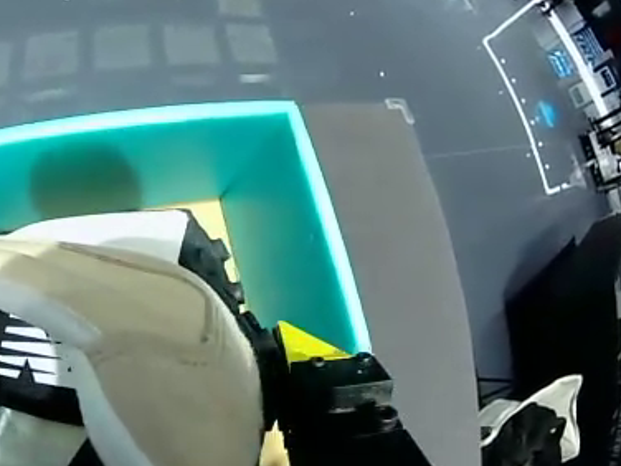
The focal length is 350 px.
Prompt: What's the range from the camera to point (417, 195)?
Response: 413 millimetres

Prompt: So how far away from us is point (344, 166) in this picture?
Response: 366 millimetres

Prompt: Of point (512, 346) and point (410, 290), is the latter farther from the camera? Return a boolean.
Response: False

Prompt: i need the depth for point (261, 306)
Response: 249 millimetres

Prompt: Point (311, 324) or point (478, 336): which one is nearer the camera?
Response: Point (311, 324)

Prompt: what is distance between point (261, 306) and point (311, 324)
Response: 67 millimetres

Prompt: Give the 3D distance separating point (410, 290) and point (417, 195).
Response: 114 millimetres

